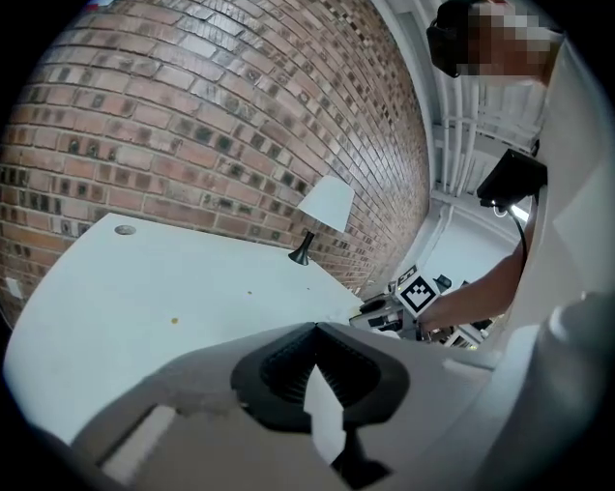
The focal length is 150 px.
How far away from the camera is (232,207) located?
1.559ft

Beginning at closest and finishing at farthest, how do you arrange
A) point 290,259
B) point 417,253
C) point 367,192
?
point 290,259 → point 367,192 → point 417,253

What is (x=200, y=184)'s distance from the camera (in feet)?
1.237

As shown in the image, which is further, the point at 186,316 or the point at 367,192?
the point at 367,192

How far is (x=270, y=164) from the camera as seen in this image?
484mm

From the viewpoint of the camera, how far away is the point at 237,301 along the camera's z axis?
0.845 ft

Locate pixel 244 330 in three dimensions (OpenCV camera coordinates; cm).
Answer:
(-10.3, 13.7, 20.7)

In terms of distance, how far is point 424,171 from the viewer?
5.016 feet

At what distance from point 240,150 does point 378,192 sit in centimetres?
97.4

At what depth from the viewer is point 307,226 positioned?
740mm

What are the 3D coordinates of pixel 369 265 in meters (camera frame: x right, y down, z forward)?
(0.721, 0.229, 1.604)

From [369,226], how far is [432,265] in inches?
95.74

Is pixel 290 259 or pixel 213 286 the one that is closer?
pixel 213 286

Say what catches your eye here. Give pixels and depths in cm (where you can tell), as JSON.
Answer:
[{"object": "pale white desk", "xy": [143, 274]}, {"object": "red brick wall", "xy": [210, 113]}, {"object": "black stem", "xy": [302, 253], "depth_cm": 61.9}]

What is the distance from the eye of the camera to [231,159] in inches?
15.76

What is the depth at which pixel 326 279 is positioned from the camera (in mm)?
574

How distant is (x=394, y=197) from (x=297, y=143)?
3.676ft

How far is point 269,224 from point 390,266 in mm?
2439
